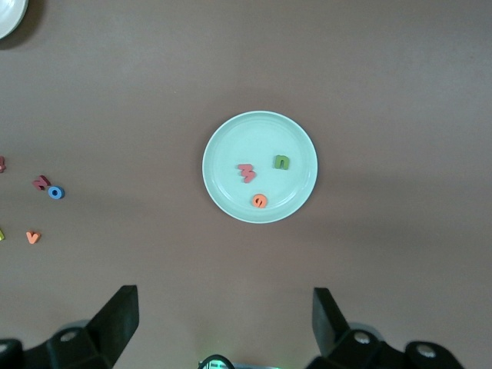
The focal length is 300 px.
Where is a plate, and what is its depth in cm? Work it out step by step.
Location: (262, 140)
Endpoints: (202, 167), (317, 167)
Apparent size = 317 − 202 = 115 px
Actual size ≈ 19.7 cm
Distance = focal length × actual size ÷ apparent size = 300 × 19.7 ÷ 115 = 51.4 cm
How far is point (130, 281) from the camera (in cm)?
61.4
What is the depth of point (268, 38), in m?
0.48
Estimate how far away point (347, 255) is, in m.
0.58
